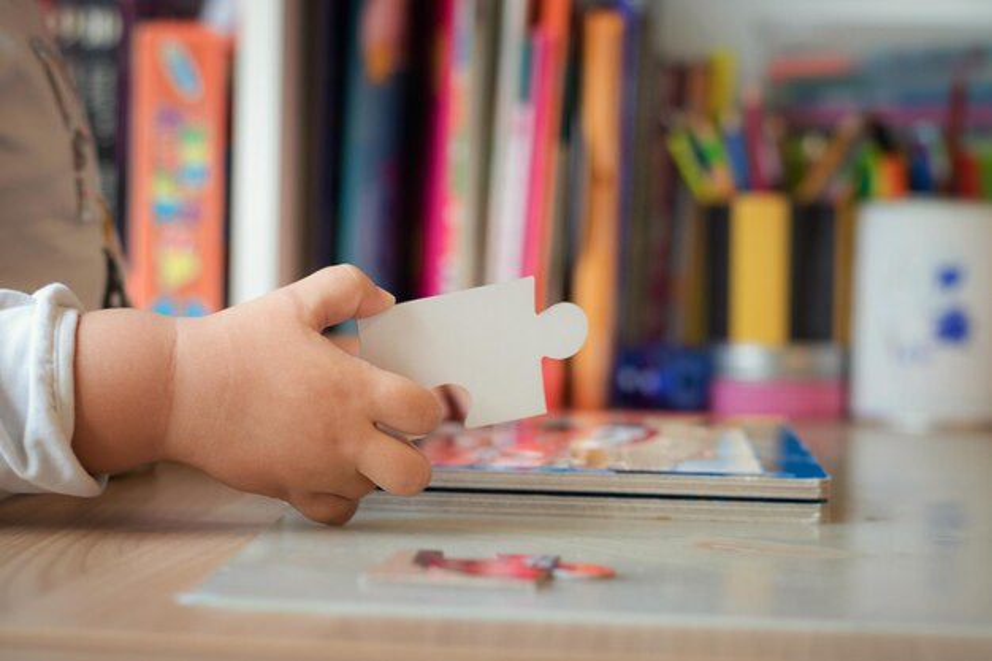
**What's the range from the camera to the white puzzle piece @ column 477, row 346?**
The photo places the white puzzle piece @ column 477, row 346 at a depth of 635mm.

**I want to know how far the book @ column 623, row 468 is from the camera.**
The book @ column 623, row 468 is at a depth of 667mm.

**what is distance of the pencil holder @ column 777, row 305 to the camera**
From the look of it, the pencil holder @ column 777, row 305 is 997mm from the camera.

